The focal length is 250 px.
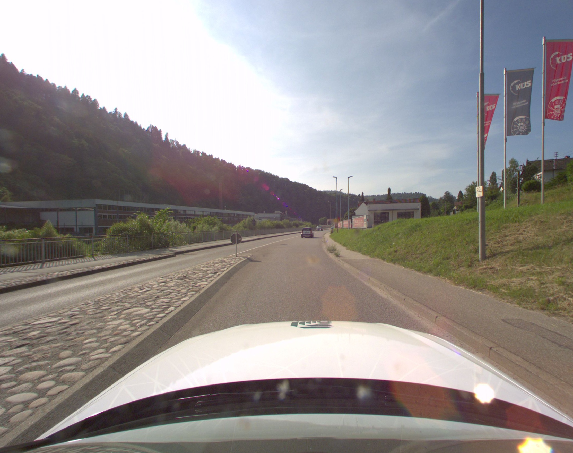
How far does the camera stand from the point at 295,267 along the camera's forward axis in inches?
392

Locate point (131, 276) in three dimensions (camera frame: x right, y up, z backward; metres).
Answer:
(-5.78, -1.87, -10.00)

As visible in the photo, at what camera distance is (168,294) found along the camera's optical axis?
18.8ft

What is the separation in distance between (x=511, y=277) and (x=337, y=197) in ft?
100

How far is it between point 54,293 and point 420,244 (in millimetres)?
11797

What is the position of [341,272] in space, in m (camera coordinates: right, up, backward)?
(1.89, -1.55, -8.30)

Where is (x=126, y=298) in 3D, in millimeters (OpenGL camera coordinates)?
(-3390, -1519, -5692)

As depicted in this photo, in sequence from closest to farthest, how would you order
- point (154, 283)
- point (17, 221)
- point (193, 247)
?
1. point (154, 283)
2. point (193, 247)
3. point (17, 221)

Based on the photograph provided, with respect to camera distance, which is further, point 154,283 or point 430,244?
point 430,244

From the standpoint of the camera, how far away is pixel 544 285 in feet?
12.6

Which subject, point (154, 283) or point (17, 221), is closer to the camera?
point (154, 283)

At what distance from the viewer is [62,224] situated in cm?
7261

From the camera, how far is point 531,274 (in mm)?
4253

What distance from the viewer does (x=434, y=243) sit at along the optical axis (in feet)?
27.0

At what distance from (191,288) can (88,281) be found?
5.64 m

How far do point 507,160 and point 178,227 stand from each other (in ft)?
184

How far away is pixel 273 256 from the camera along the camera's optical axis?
47.1 ft

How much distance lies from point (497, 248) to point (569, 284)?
2.39 meters

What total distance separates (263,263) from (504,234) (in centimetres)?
878

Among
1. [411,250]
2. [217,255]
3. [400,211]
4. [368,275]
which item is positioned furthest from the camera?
[400,211]

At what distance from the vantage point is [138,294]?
19.3ft

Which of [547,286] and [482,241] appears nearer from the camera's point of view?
[547,286]

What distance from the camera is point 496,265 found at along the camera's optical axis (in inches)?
205
